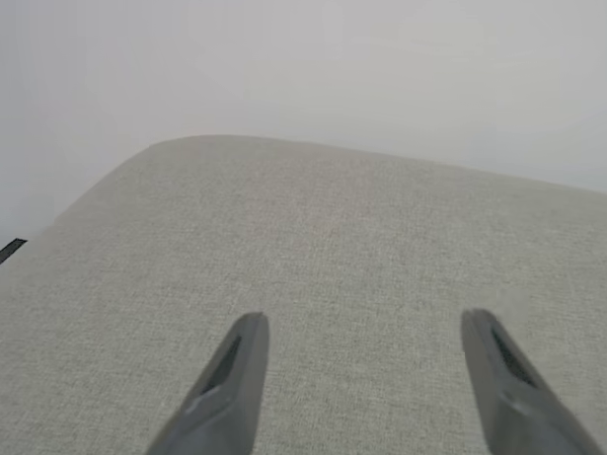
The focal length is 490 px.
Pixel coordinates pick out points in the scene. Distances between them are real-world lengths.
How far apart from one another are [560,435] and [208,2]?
0.612 metres

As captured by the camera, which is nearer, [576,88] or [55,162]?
[576,88]

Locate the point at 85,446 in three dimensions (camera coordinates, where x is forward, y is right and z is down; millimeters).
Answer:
(211, -93, 93)

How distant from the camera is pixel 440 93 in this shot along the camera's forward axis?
58.1cm

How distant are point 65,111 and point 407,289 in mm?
578

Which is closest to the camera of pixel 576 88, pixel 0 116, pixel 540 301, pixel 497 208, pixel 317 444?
pixel 317 444

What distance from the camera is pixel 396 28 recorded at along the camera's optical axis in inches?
21.87

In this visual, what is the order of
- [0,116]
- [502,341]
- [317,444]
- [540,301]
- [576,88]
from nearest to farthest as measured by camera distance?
[502,341] < [317,444] < [540,301] < [576,88] < [0,116]

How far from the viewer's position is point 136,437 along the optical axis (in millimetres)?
214

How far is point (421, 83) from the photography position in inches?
22.87

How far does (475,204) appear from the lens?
38.3 centimetres

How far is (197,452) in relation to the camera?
0.069 metres

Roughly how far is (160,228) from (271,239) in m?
0.082

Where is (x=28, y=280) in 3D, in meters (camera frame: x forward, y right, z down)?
(0.313, -0.167, 0.033)

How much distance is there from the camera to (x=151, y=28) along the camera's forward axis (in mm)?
608

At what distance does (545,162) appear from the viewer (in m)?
0.598

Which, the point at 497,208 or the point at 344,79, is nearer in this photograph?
the point at 497,208

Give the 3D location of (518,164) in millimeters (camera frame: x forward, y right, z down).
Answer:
(605, 279, -84)

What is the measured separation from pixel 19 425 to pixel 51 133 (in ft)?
1.872

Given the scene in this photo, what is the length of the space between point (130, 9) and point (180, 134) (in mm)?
156

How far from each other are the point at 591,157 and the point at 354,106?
31.3 centimetres

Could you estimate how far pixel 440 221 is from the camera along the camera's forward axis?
0.359m

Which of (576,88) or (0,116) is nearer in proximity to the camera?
(576,88)
